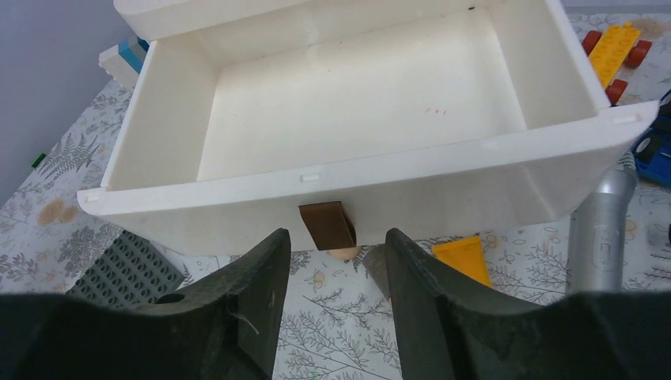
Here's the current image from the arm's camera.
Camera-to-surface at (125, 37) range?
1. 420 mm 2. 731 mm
2
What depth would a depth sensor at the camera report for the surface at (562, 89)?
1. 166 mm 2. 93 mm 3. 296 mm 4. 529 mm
1
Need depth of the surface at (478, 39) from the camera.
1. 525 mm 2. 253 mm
2
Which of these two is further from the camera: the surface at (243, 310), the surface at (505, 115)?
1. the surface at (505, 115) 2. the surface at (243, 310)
1
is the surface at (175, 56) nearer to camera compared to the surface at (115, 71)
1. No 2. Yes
2
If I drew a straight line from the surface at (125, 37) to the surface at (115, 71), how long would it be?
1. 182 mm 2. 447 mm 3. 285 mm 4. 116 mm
1
